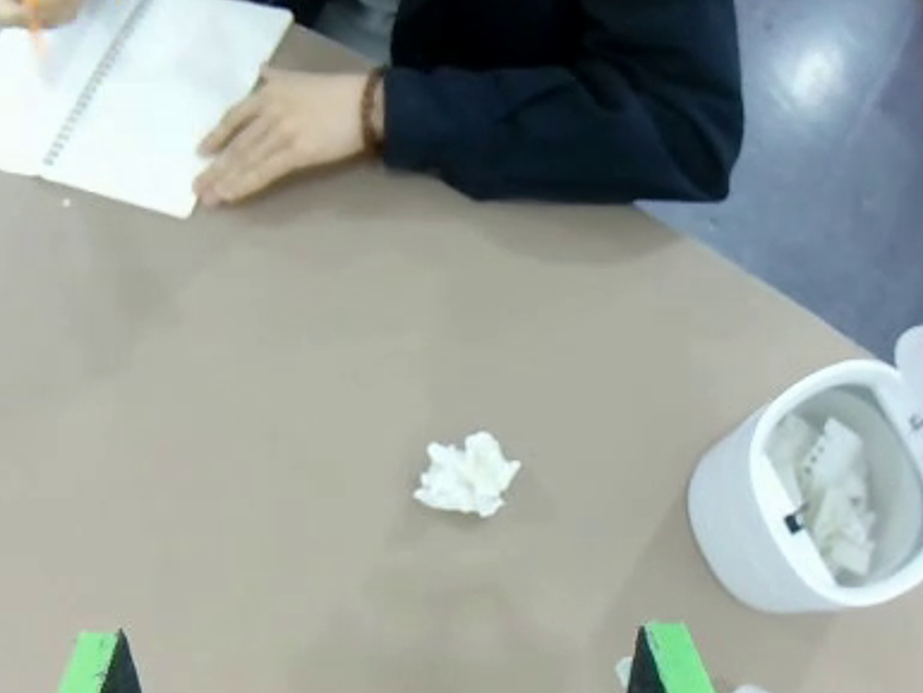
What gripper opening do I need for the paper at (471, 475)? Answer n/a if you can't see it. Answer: 2.2 inches
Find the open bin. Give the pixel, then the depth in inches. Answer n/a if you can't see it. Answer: (821, 480), 20.9 inches
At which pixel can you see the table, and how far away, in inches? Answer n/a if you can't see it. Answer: (56, 377), 23.8 inches
